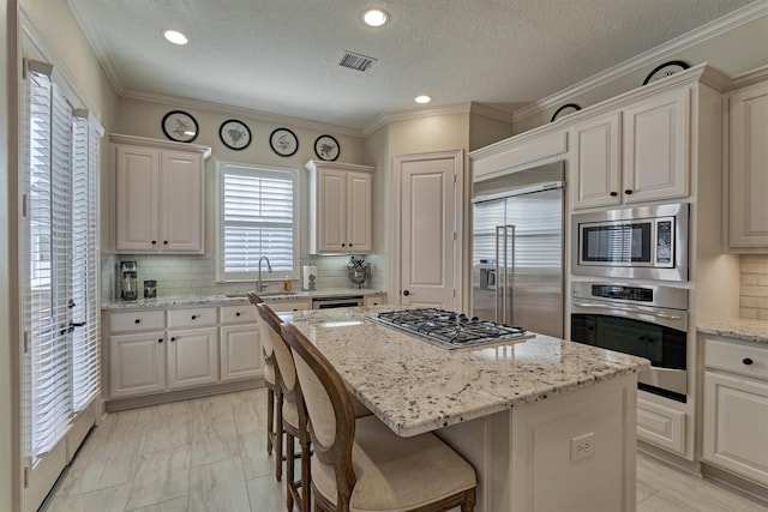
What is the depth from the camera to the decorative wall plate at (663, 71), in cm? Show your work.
Edge pixels: (642, 84), (690, 65)
Real size across the line of sight ≈ 39.7 cm
Size in pixels = √((690 − 642)² + (84 − 65)²) = 52 px
Focal length ≈ 380 px
Depth = focal length × real size / size in pixels = 380 × 39.7 / 52 = 290.1 cm
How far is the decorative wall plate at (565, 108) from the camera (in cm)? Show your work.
Edge pixels: (549, 120), (581, 107)
Real size across the line of sight ≈ 33.8 cm
Size in pixels = √((581 − 549)² + (120 − 107)²) = 35 px
Depth = focal length × real size / size in pixels = 380 × 33.8 / 35 = 367.0 cm
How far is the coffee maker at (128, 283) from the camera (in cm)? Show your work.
Edge pixels: (126, 260), (127, 301)
Real size across the line of sight ≈ 37.7 cm
Size in pixels = √((127 − 126)² + (301 − 260)²) = 41 px
Depth = focal length × real size / size in pixels = 380 × 37.7 / 41 = 349.4 cm
